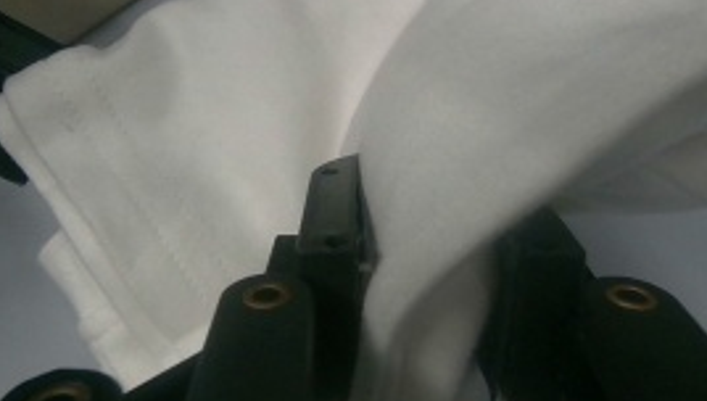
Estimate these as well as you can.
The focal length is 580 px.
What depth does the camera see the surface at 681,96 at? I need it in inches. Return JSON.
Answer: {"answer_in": 2.9}
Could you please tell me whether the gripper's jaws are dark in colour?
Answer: Yes, the gripper's jaws are black or very dark.
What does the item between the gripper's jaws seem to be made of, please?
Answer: It seems to be made of soft fabric.
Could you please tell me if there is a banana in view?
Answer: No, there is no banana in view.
